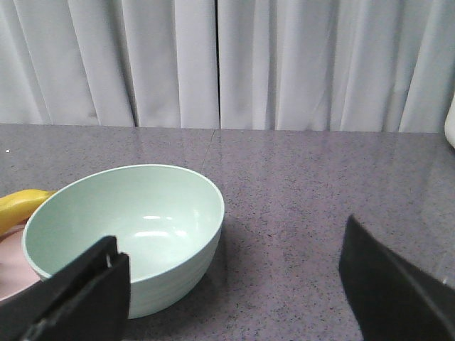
<question>With columns numbered from the right edge, is the column shift that would bring the pink plate at <18, 276> to the centre negative or positive?
Options: positive | negative</question>
<answer>negative</answer>
<question>Which side edge of the frame is the banana farthest from: right or left?
Options: left | right</question>
<answer>right</answer>
<question>In a 180-degree rotated copy of this photo, is the gripper to the right of the banana?
Options: no | yes</question>
<answer>no</answer>
<question>If a printed copy of the photo were rotated by 180 degrees once, where would the pink plate at <18, 276> be, left or right?
Options: right | left</question>
<answer>right</answer>
